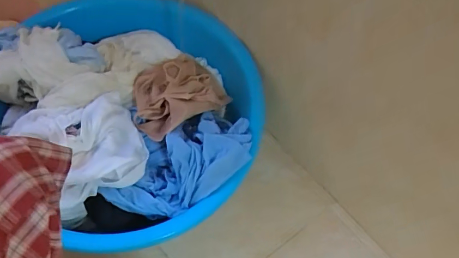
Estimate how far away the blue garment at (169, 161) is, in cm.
60.9
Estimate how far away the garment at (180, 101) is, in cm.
65.6
